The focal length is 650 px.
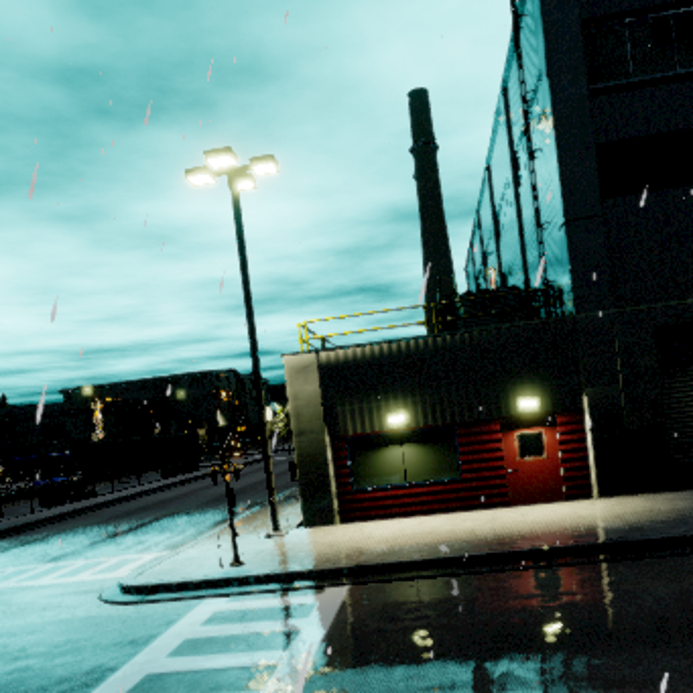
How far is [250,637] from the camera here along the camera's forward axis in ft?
31.3

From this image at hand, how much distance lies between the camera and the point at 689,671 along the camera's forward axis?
6544mm

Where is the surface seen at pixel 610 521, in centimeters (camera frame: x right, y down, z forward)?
(579, 391, 1372)

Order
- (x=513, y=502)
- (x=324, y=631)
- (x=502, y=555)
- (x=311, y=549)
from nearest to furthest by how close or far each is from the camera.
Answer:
(x=324, y=631) < (x=502, y=555) < (x=311, y=549) < (x=513, y=502)

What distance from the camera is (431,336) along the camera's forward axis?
17.8 m

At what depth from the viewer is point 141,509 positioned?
31570 millimetres

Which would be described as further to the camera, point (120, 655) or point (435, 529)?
point (435, 529)

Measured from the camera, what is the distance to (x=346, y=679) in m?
7.45

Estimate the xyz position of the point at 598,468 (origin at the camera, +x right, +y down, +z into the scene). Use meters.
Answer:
(6.72, 3.36, 16.89)

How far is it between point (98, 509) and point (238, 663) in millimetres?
28228

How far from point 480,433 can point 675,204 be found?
786 cm

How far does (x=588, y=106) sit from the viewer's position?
58.9 ft

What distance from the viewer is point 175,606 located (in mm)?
11921

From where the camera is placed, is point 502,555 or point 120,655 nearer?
point 120,655

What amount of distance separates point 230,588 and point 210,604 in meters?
0.84

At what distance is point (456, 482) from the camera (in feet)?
57.6

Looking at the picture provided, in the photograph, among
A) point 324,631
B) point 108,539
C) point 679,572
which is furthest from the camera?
point 108,539

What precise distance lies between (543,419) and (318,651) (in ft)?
35.7

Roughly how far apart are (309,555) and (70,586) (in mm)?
5991

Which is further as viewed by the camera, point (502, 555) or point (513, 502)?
point (513, 502)

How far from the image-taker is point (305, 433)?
1806 cm

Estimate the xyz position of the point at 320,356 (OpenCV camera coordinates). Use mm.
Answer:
(-727, 450, 18445)

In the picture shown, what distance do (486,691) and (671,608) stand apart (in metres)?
3.55
